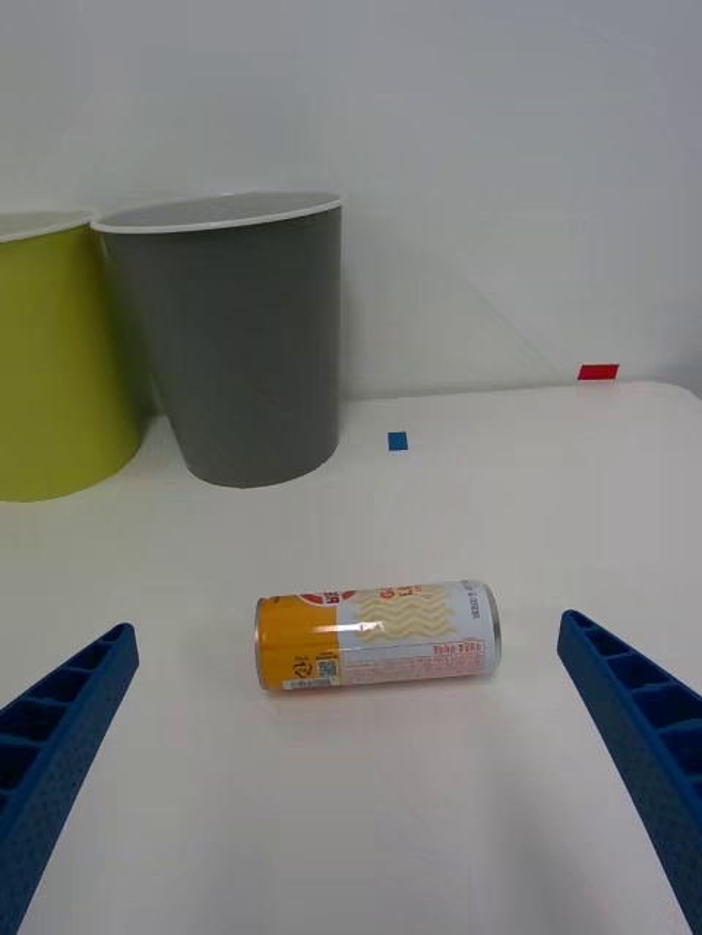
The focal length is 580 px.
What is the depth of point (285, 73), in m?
0.508
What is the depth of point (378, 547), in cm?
44.3
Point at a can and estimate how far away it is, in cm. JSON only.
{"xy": [378, 636], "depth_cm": 31.0}
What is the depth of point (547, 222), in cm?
58.0
